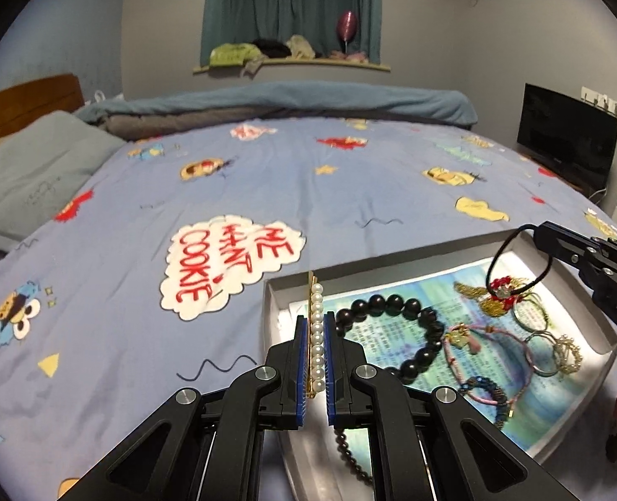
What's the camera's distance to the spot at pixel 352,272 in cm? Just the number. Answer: 20.4
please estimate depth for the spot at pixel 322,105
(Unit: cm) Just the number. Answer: 90.1
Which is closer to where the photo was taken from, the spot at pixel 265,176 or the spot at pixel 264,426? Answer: spot at pixel 264,426
